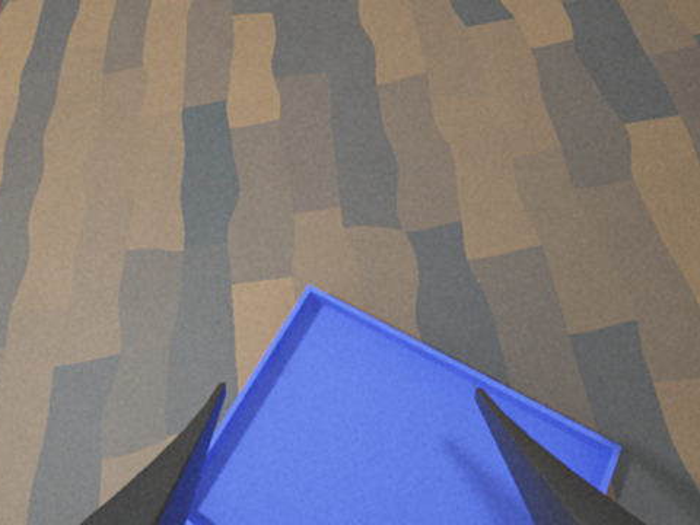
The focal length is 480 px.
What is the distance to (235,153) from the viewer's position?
36.2 cm

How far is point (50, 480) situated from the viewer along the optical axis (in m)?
0.27

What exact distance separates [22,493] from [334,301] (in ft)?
0.71

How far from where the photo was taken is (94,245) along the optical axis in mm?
333

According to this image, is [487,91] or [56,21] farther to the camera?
[56,21]

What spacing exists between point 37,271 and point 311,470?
0.789 feet

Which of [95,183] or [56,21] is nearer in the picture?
[95,183]

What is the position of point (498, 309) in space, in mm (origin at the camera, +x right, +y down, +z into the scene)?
(90, 29, 301)

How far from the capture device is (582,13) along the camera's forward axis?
1.328 feet

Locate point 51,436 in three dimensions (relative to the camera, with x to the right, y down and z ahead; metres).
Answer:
(-0.183, 0.107, 0.276)

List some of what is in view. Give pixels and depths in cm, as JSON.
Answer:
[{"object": "tray", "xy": [372, 433], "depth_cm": 26.9}]

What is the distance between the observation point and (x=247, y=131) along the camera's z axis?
1.217 feet

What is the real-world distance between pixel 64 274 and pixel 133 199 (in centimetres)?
7.4

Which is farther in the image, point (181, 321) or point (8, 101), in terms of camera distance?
point (8, 101)

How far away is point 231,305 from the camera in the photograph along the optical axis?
309 mm

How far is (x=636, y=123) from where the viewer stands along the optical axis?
356mm

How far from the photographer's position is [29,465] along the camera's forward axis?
0.885 feet

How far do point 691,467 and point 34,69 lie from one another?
0.57 m
